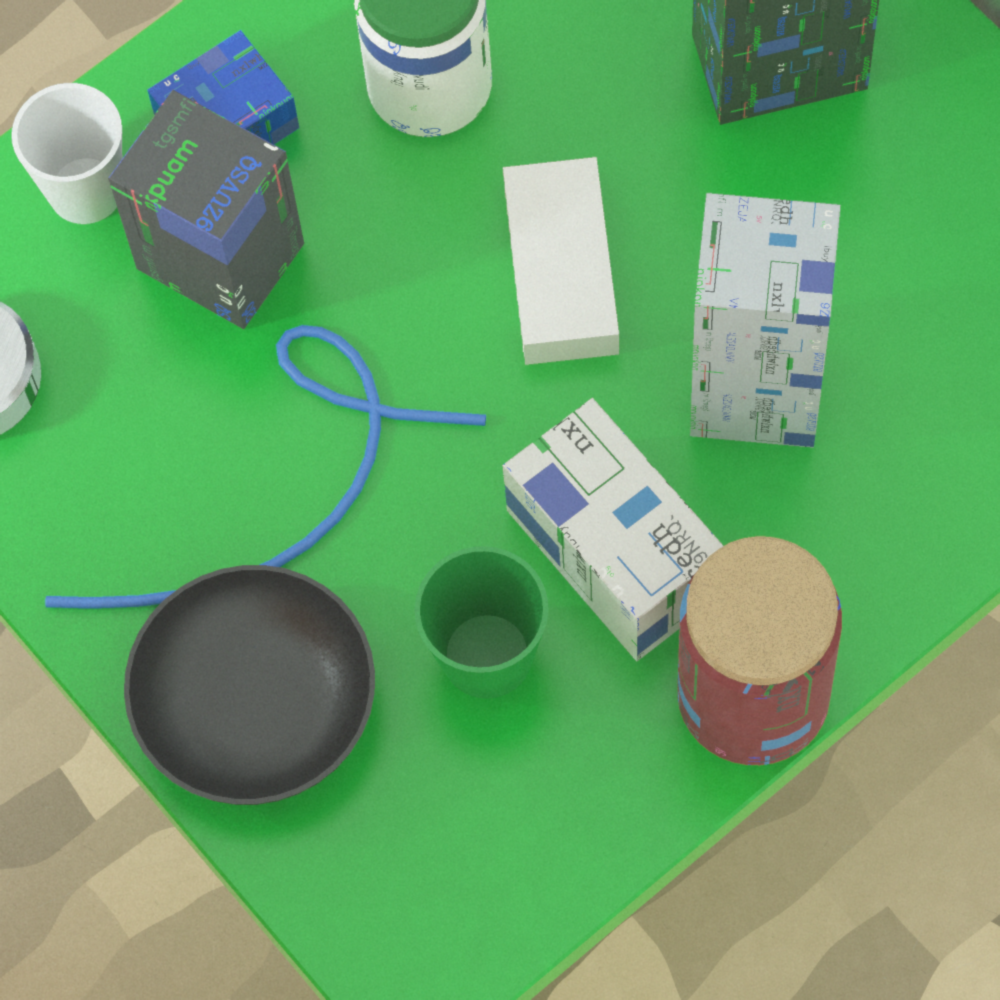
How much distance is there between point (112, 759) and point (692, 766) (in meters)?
0.828

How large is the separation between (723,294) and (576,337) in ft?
0.606

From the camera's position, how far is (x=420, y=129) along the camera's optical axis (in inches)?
83.81

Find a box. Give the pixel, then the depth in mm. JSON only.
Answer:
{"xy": [609, 525], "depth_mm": 1969}

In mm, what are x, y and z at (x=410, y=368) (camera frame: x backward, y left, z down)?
(-2088, 53, -78)

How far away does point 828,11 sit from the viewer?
6.688ft

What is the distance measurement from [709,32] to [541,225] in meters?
0.153

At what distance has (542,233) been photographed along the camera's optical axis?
2.084 m

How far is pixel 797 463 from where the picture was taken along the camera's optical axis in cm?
205.7

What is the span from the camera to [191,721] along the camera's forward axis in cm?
200.8

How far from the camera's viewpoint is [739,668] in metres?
1.851

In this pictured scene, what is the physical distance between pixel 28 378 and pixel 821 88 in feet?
1.672

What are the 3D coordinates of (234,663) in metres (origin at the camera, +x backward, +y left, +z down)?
(-2.020, 0.153, 0.094)

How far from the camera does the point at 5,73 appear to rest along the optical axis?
9.619 feet

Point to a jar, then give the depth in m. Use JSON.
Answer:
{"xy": [757, 650], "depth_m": 1.854}

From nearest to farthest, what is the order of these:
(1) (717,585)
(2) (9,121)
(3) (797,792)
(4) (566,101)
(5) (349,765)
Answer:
(1) (717,585) < (5) (349,765) < (4) (566,101) < (3) (797,792) < (2) (9,121)

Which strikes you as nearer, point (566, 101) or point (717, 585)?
point (717, 585)

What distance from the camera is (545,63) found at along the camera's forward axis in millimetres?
2159

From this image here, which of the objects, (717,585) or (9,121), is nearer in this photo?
(717,585)
